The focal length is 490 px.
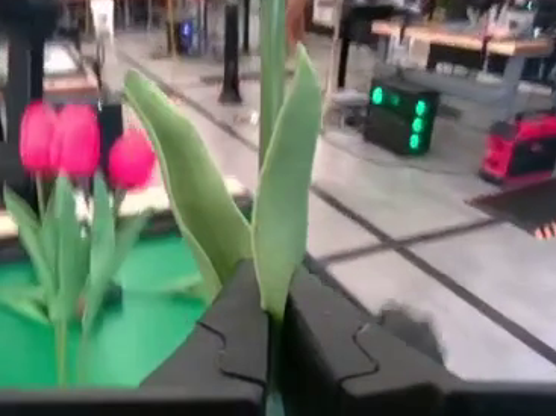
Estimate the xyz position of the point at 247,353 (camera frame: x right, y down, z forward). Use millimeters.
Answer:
(-4, 19, 66)

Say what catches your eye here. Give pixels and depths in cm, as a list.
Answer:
- leaves [220,208]: 11.4 cm

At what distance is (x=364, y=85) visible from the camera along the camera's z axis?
4.36 m

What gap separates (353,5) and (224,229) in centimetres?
404.7

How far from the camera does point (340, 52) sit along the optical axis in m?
4.23

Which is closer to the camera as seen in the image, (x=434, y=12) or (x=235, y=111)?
(x=434, y=12)

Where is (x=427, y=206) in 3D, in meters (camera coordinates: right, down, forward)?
(0.822, -0.009, 2.872)

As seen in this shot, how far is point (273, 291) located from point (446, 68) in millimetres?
3812

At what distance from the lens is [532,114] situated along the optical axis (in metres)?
3.11

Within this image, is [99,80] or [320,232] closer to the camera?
[99,80]

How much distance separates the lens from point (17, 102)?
2.093 feet

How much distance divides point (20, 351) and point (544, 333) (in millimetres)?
1913

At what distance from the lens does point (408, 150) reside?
3493mm

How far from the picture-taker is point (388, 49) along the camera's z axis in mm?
3763

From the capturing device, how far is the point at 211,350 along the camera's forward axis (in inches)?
2.57

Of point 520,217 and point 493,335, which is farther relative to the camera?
point 520,217

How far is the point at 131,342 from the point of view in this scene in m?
0.59

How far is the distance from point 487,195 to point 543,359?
1.36 meters
